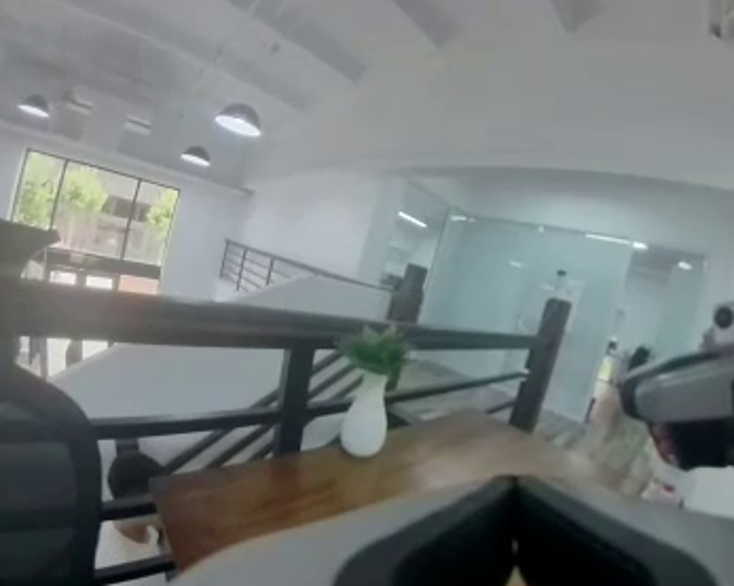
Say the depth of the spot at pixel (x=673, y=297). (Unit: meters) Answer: 2.809 m.
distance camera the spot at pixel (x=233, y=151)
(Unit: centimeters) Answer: 625.6 cm.
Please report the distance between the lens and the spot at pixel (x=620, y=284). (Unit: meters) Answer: 3.038 m.
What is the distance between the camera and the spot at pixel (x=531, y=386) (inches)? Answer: 71.3 in.
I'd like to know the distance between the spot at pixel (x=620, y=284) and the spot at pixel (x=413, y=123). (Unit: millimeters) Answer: 3094 mm.
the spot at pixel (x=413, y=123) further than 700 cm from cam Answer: No.
